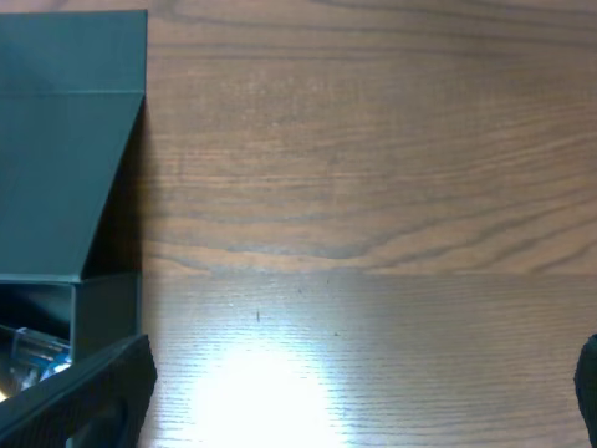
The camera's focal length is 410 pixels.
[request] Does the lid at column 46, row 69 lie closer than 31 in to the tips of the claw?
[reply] Yes.
